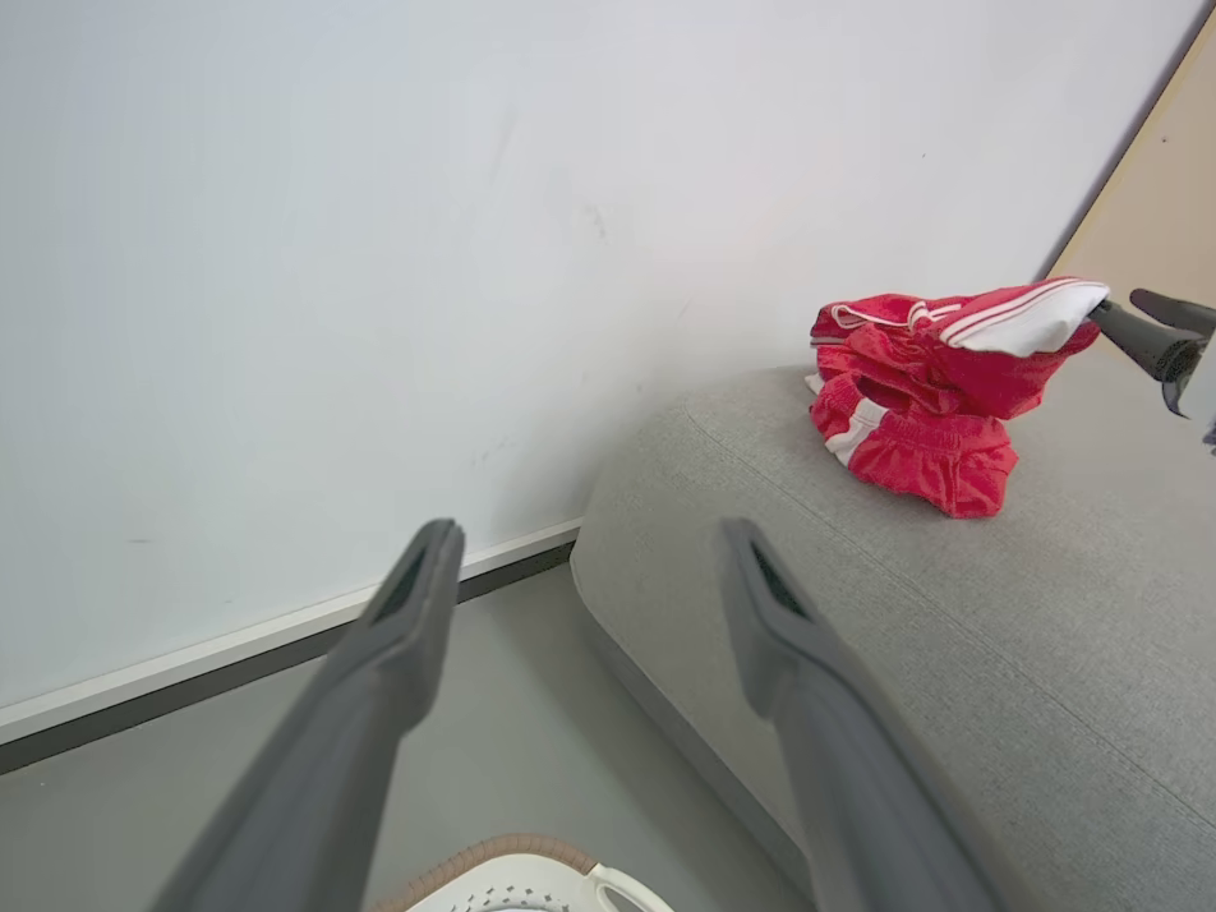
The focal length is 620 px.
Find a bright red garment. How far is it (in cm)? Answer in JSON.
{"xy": [933, 365], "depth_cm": 45.7}
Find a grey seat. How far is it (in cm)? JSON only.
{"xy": [1097, 634], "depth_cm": 38.6}
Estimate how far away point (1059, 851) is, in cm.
34.8
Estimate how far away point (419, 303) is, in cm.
47.4
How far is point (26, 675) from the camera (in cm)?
44.4
